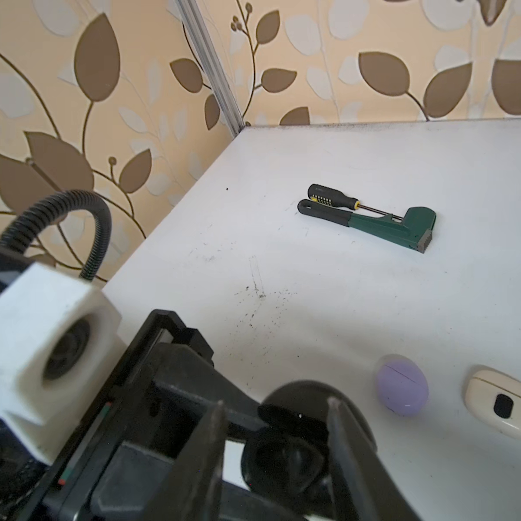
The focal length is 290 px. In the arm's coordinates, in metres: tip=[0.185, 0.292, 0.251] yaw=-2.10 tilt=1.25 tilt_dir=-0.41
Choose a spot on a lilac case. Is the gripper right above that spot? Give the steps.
Lilac case: at (403, 390)
Going straight down, the gripper lands at: (296, 441)
Offset right in the image ≈ 0.057 m
Offset up in the image ≈ 0.087 m
Image right, in the arm's axes = (cos(yaw), sin(yaw)) = (cos(-2.10), sin(-2.10)) = (-0.505, -0.863)
Image up, in the arm's axes = (-sin(yaw), cos(yaw)) = (0.863, -0.505)
Move = offset right · image right + offset up · image up = 0.057 · (-0.505, -0.863) + 0.087 · (0.863, -0.505) = (0.046, -0.093) m
New position = tip + move = (0.185, 0.292) + (0.046, -0.093) = (0.231, 0.199) m
Distance to move = √(0.046² + (-0.093)²) = 0.104 m
Lined up (within 0.02 m)? 0.104 ≥ 0.02, so no
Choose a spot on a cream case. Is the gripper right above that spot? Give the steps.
Cream case: at (502, 407)
Going straight down, the gripper lands at: (296, 441)
Offset right in the image ≈ 0.132 m
Offset up in the image ≈ 0.058 m
Image right, in the arm's axes = (cos(yaw), sin(yaw)) = (cos(-2.10), sin(-2.10)) = (-0.505, -0.863)
Image up, in the arm's axes = (-sin(yaw), cos(yaw)) = (0.863, -0.505)
Move = offset right · image right + offset up · image up = 0.132 · (-0.505, -0.863) + 0.058 · (0.863, -0.505) = (-0.017, -0.143) m
New position = tip + move = (0.185, 0.292) + (-0.017, -0.143) = (0.168, 0.149) m
Distance to move = √((-0.017)² + (-0.143)²) = 0.144 m
Lined up (within 0.02 m)? 0.144 ≥ 0.02, so no
